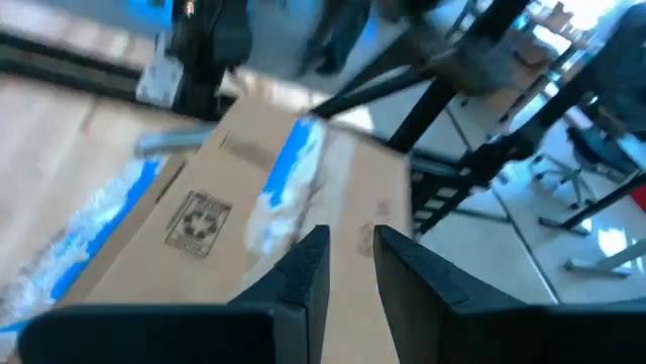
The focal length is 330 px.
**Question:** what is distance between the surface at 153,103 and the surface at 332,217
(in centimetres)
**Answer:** My estimate is 35.2 cm.

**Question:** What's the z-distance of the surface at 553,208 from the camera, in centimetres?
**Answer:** I'd say 297.7 cm.

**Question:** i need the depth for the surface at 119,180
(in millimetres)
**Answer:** It's 397 mm away.

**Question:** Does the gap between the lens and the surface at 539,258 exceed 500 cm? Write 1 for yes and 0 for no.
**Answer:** 0

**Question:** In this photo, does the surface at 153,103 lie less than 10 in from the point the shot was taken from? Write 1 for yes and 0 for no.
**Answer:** 0

